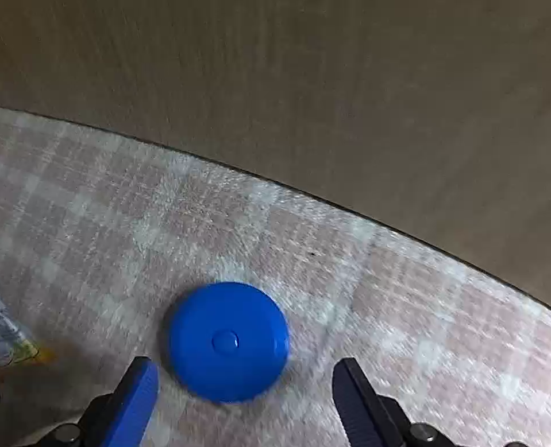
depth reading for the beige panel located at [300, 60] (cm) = 8.4
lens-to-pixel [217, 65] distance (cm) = 9.5
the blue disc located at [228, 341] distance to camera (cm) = 12.9
